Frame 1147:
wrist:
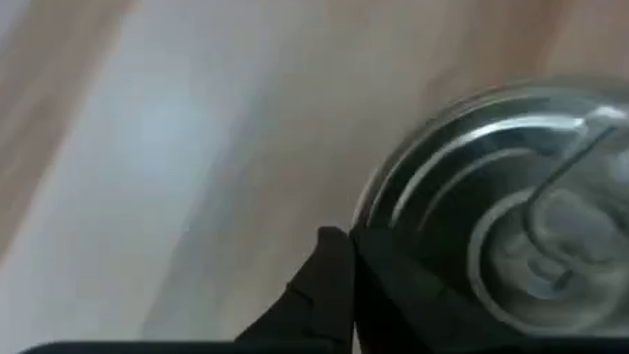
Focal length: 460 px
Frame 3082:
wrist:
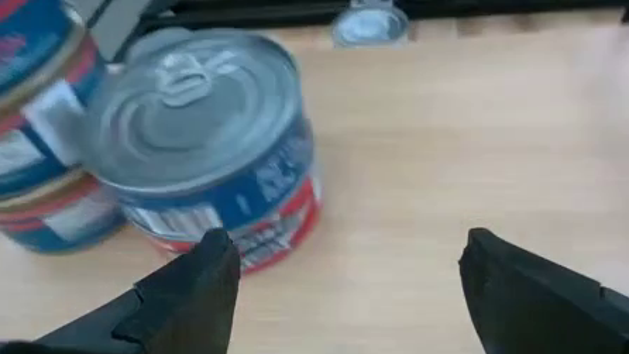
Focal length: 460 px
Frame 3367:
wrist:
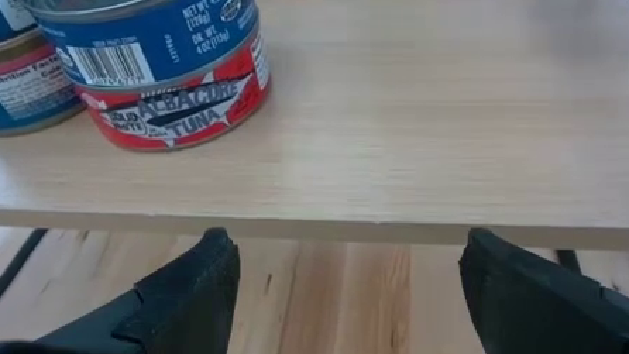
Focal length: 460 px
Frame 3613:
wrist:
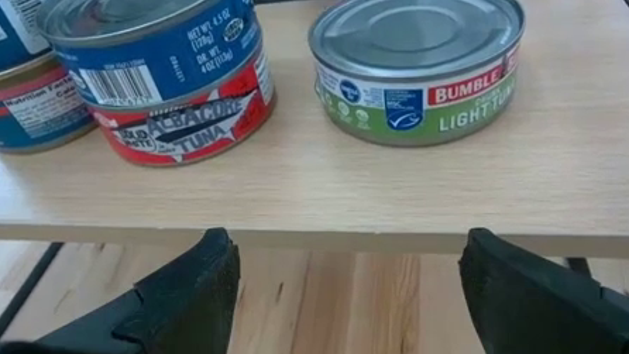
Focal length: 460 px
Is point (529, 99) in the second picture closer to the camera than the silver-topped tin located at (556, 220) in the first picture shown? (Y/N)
N
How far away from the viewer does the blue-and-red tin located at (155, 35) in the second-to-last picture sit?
0.15 m
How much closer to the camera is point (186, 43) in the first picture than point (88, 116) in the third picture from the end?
0.05 m
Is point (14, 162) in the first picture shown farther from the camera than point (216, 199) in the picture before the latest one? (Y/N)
N
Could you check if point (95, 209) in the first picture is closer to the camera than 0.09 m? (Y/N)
N
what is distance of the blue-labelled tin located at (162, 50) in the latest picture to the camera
0.16 m
